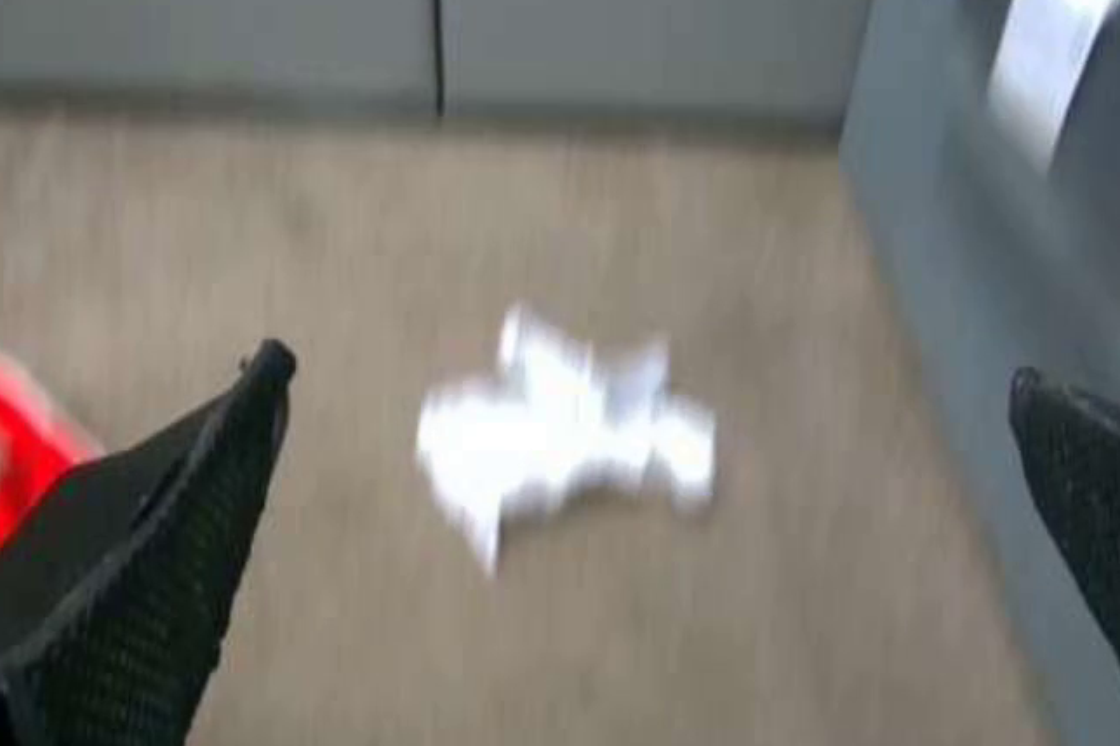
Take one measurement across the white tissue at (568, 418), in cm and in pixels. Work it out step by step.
Physical size ≈ 17.9 cm
Opposite edges: (421, 465), (664, 389)
Size in pixels = √((664 − 421)² + (465 − 389)²) = 255 px
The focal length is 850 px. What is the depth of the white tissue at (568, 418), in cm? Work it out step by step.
Depth = focal length × physical size / size in pixels = 850 × 17.9 / 255 = 59.7 cm
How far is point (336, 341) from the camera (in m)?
0.644
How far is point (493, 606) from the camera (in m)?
0.509
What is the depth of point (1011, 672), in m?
0.504
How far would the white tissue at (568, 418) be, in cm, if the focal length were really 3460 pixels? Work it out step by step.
Depth = focal length × physical size / size in pixels = 3460 × 17.9 / 255 = 242.9 cm
